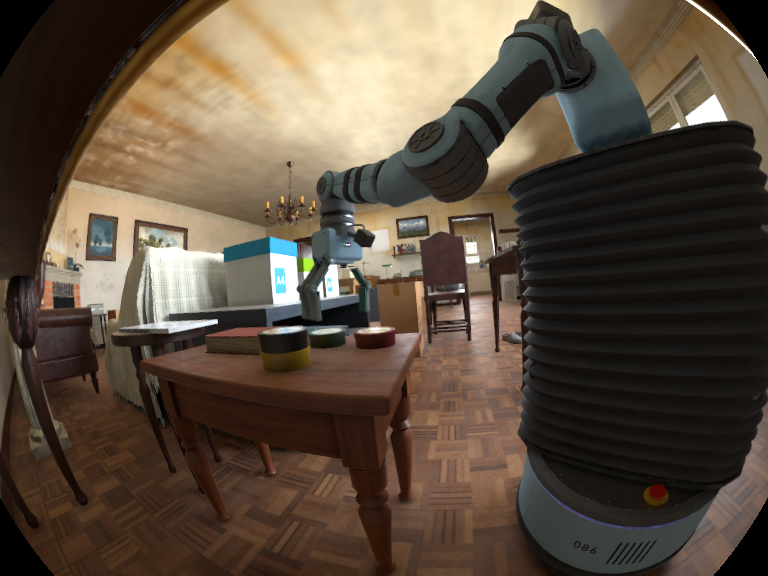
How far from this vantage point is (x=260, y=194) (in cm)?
473.1

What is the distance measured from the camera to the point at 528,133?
3.056 meters

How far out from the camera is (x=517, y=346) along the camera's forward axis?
1.943 m

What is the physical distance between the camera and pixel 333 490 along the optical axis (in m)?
0.607

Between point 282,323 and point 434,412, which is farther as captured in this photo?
point 282,323

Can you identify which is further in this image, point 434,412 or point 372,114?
point 372,114

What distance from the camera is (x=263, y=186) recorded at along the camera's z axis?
4382 mm

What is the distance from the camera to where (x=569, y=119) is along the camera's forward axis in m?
0.309

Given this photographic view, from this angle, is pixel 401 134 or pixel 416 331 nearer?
pixel 416 331

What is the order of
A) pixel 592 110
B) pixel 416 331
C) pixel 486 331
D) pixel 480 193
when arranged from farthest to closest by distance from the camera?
pixel 480 193
pixel 486 331
pixel 416 331
pixel 592 110

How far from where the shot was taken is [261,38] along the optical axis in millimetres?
1281

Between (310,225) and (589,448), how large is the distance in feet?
24.169

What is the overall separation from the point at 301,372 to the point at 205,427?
0.693 m

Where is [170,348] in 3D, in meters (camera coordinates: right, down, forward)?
(-0.969, 0.275, 0.901)

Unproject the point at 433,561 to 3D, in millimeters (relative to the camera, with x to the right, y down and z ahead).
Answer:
(104, 575, 332)

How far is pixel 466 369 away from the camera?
5.276 feet

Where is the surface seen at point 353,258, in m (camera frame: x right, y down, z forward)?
(-0.054, -0.052, 0.462)

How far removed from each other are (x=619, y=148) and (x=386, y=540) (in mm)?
716

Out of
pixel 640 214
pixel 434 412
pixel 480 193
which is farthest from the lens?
pixel 480 193

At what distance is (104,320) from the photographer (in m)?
2.326

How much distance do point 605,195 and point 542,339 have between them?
0.258 m

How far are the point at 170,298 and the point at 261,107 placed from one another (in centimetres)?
244.8

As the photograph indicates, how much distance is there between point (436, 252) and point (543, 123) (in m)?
2.657
